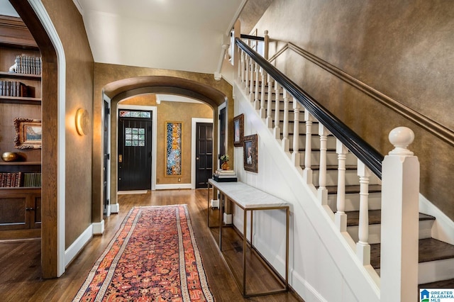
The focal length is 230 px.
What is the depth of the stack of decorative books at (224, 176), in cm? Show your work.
Edge pixels: (212, 176), (236, 176)
Actual size ≈ 36.1 cm
Apparent size = 236 − 212 = 24 px
Depth = focal length × actual size ÷ apparent size = 230 × 36.1 ÷ 24 = 346.0 cm
